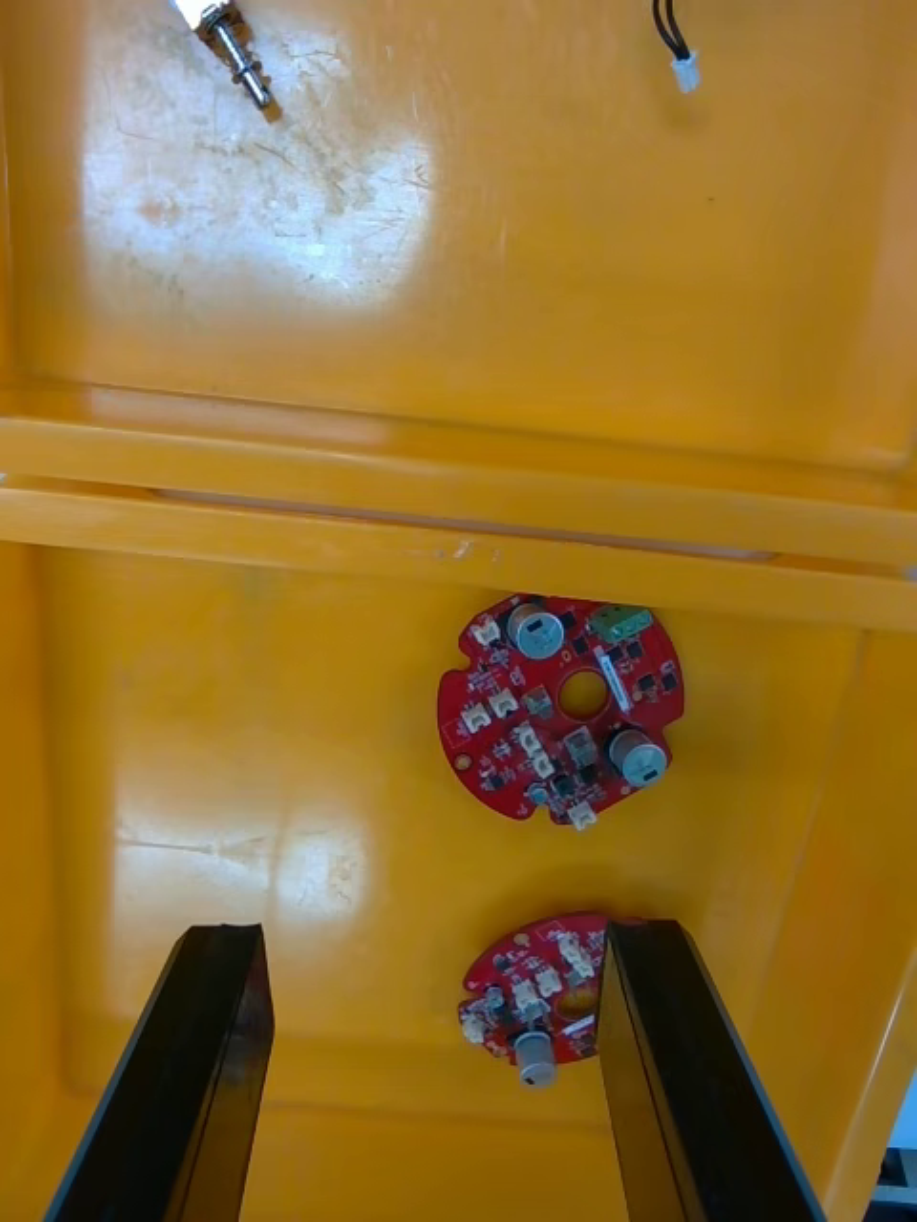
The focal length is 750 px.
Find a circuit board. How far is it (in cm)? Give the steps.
Pixel: (507, 728)
Edges: (440, 695), (666, 725)
Size in the image = √((666 - 440)² + (725 - 695)²) = 228 px
Actual size ≈ 8.6 cm
Depth = focal length · actual size / size in the image = 750 · 8.6 / 228 = 28.3 cm
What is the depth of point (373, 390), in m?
0.25
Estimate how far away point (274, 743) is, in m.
0.28
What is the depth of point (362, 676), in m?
0.28
